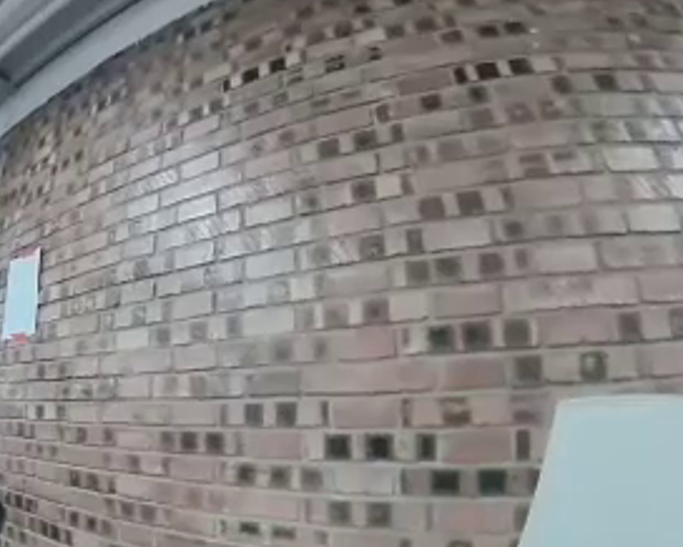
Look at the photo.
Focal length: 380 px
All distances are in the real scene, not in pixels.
1. Give me the direct distance from pixel (179, 375) to pixel (418, 134). Use a full sentence.
The direct distance between pixel (179, 375) and pixel (418, 134) works out to 68.3 centimetres.
2. I need to know if pixel (523, 186) is closer than 30 centimetres to the camera.
no
3. How far away does pixel (86, 189) sit from the point where this was shot? Use a full sentence.
The distance between the lens and pixel (86, 189) is 97.4 centimetres.
4. Estimate how far from the lens pixel (179, 375) is. Use a full sentence.
Along the camera's viewing axis, pixel (179, 375) is 72.6 centimetres out.
5. How far from the camera would you say pixel (415, 445) is? Use a full sentence.
Along the camera's viewing axis, pixel (415, 445) is 59.1 centimetres out.
6. distance pixel (86, 189) and pixel (485, 264)
Use a full sentence.
Measured in 3D, the distance from pixel (86, 189) to pixel (485, 264) is 105.5 centimetres.
7. Please compute the straight-line distance between pixel (415, 445) and pixel (96, 460). Use a full sentence.
The 3D distance between pixel (415, 445) and pixel (96, 460) comes to 74.1 centimetres.
8. Report the depth value at pixel (485, 264). Use a full sentence.
In this image, the depth of pixel (485, 264) is roughly 65.6 centimetres.
